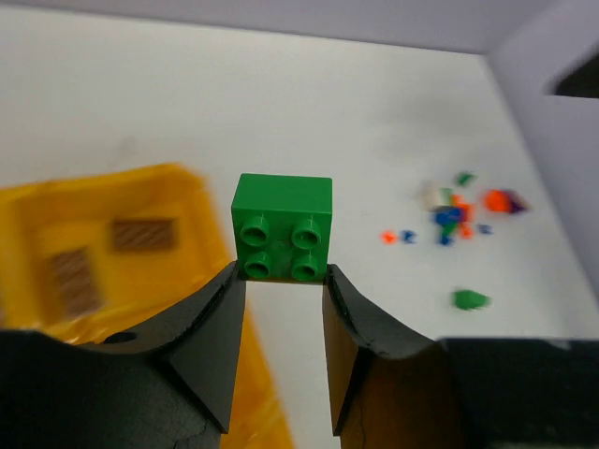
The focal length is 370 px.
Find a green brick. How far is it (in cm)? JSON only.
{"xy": [282, 214], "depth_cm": 11.7}
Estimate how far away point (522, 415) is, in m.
0.030
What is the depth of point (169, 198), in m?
0.391
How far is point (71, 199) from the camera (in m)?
0.321
